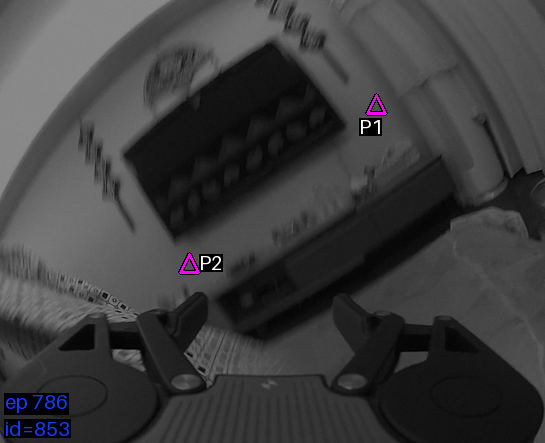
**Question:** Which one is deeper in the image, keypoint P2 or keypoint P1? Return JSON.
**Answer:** {"answer": "keypoint P2"}

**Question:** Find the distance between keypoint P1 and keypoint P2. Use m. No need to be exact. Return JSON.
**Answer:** {"answer_m": 1.8}

